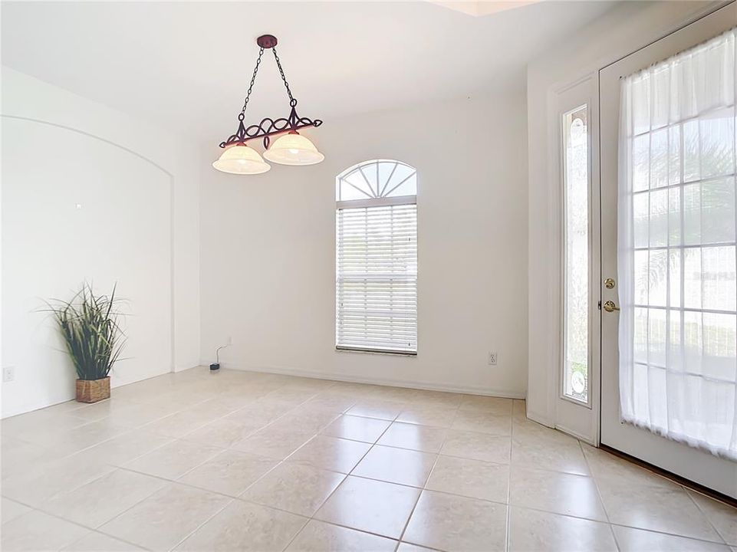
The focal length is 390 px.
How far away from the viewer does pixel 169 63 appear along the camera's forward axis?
123 inches

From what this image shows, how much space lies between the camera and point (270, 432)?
9.60 feet

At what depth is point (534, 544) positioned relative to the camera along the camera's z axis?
1689mm

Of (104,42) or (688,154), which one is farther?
(104,42)

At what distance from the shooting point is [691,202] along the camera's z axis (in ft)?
6.81

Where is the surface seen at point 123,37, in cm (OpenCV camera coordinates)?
(-177, -172, 279)

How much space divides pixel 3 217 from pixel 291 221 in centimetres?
253

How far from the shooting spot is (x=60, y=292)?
3.64m

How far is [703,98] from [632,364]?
59.9 inches

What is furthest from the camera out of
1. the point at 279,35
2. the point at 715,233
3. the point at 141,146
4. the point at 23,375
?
the point at 141,146

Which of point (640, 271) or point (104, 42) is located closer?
point (640, 271)

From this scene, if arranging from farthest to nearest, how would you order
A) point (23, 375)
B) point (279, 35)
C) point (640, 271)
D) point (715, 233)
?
point (23, 375) > point (279, 35) > point (640, 271) > point (715, 233)

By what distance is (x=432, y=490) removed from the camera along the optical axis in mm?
2125

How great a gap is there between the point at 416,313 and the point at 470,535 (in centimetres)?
243

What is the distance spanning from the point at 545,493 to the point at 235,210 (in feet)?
14.2

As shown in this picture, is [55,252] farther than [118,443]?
Yes

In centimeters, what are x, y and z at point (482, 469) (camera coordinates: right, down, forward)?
(69, 117, 234)

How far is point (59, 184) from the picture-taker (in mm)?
3627

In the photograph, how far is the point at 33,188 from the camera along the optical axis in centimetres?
342

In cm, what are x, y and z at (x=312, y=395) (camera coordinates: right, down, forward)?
(-55, 119, 382)

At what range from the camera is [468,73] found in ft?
10.9

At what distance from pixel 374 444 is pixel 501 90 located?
3.32 m

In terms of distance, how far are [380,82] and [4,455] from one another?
3.96 m
